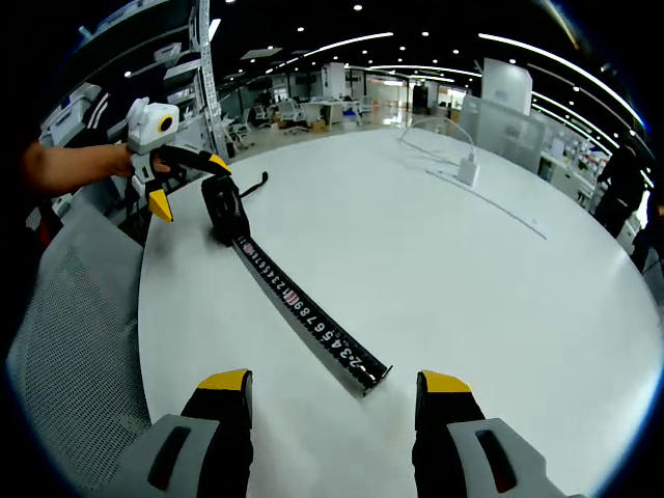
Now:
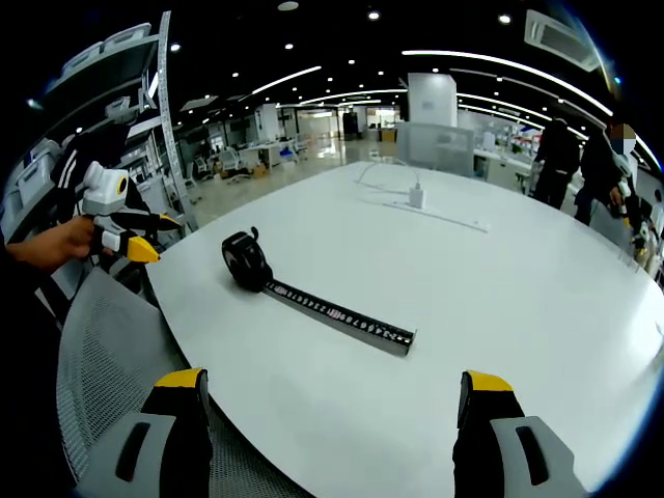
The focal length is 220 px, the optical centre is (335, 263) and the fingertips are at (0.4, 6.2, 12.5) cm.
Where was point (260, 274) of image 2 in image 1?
[235, 224]
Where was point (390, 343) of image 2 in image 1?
[345, 371]
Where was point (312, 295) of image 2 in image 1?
[276, 264]
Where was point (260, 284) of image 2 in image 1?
[231, 237]
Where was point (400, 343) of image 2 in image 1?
[359, 379]
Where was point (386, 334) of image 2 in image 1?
[345, 354]
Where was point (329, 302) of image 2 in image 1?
[290, 280]
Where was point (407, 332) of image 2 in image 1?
[378, 364]
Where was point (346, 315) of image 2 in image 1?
[303, 305]
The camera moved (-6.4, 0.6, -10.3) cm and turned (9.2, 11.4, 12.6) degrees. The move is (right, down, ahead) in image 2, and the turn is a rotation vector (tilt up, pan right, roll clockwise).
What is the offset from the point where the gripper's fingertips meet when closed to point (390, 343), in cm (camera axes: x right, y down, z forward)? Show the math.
Same point in image 1: (345, 371)
Lens distortion: small
Corrected for the turn = (345, 371) rotated by (-9.2, -11.4, -12.6) degrees = (330, 418)
Parallax in y = 418 - 343 = 75 px
Pixels from centre = 418 - 263 = 155 px
Depth = (focal length * move down - pixels from centre * move ahead) / parallax = (220 * 0.6 - 155 * (-10.3)) / 75 = (132 - (-1596.5)) / 75 = 1728.5 / 75 = 23.0 cm
Right of the camera ≈ 6.2 cm
Down from the camera ≈ 9.0 cm
From the fingertips = (right, down, depth) - fingertips = (6.2, 9.0, 23.0) - (0.4, 6.2, 12.5) = (5.8, 2.8, 10.5) cm
Would closing now pinch that exact spot? no
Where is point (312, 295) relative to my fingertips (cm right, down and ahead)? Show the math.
Same point in image 1: (276, 264)
Lens distortion: small
Corrected for the turn = (276, 264) rotated by (-9.2, -11.4, -12.6) degrees = (230, 320)
Parallax in x = 230 - 312 = -82 px
Pixels from centre = 230 - 335 = -105 px
Depth = (focal length * move right - pixels from centre * move ahead) / parallax = (220 * (-6.4) - (-105) * (-10.3)) / (-82) = (-1408 - 1081.5) / (-82) = -2489.5 / (-82) = 30.4 cm
Right of the camera = (x - centre x) * depth / focal length = (312 - 335) * 30.4 / 220 = -3.2 cm
Down from the camera = (y - centre y) * depth / focal length = (295 - 263) * 30.4 / 220 = 4.4 cm
From the fingertips = (right, down, depth) - fingertips = (-3.2, 4.4, 30.4) - (0.4, 6.2, 12.5) = (-3.6, -1.8, 17.9) cm
Would closing now pinch that exact spot? no
